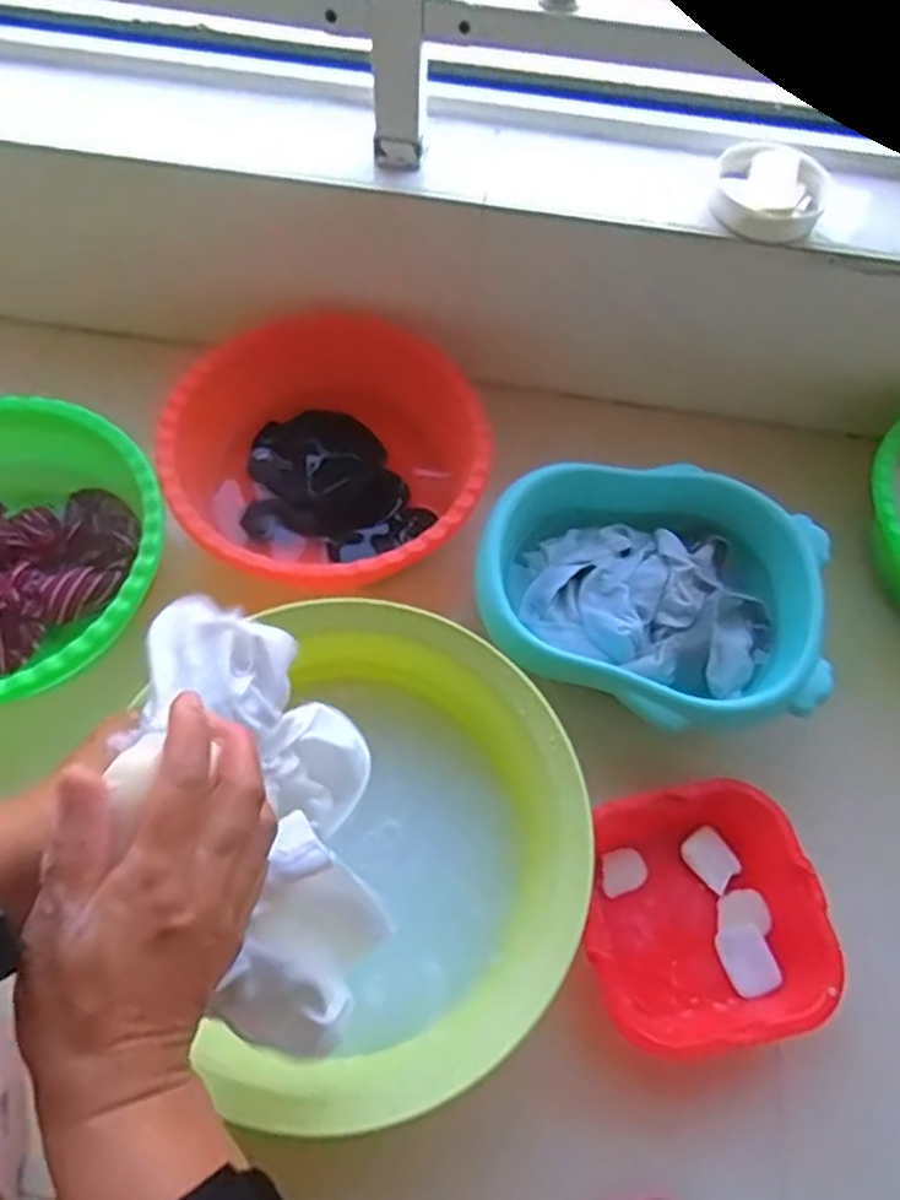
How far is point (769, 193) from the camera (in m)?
0.70
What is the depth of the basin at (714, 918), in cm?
62.7
